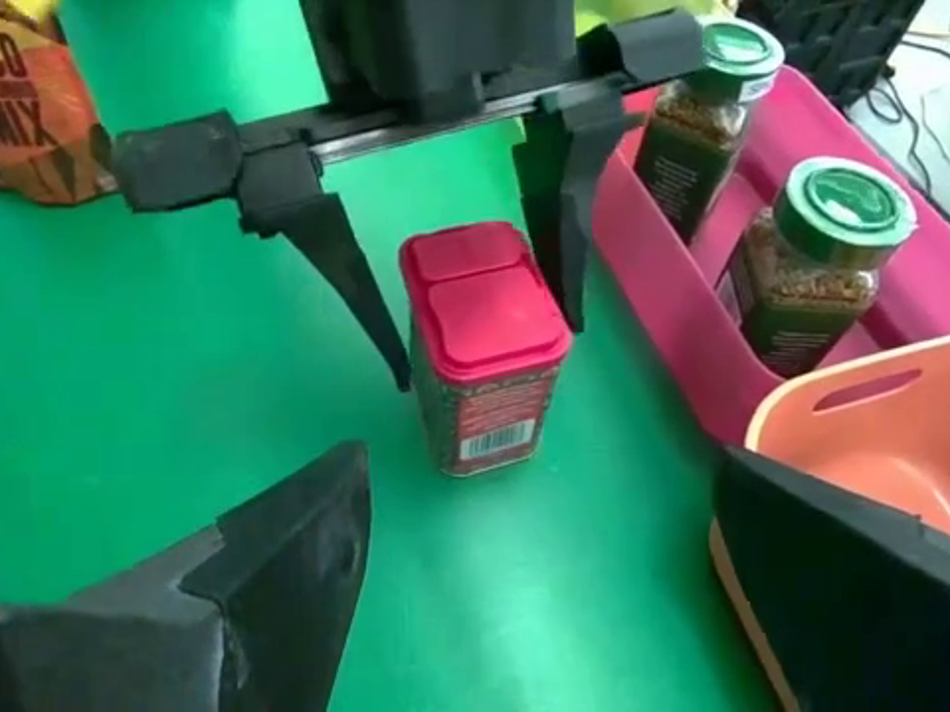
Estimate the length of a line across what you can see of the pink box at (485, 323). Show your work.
True size ≈ 9.9 cm
Edges: (466, 226), (513, 463)
Size in pixels = √((513 − 466)² + (463 − 226)²) = 242 px
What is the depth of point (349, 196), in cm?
36.1
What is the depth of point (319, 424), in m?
0.282
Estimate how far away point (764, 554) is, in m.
0.089
